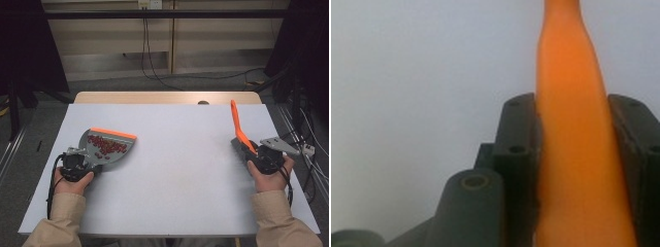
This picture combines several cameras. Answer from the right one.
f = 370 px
1. The orange brush handle near [573, 111] vs the spot at pixel [610, 24]: is the first one nearer the camera? True or false?
True
2. If I drew a straight line from the spot at pixel [464, 16] to the orange brush handle near [573, 111], how long would it be?
0.244 metres
3. the camera and the spot at pixel [503, 42] less than 0.1 metres apart? True or false?
False
4. Which would the camera see as farther away: the spot at pixel [655, 158] or the spot at pixel [338, 212]?
The spot at pixel [338, 212]
5. The spot at pixel [503, 42] and the spot at pixel [338, 212]: distance?
0.162 metres
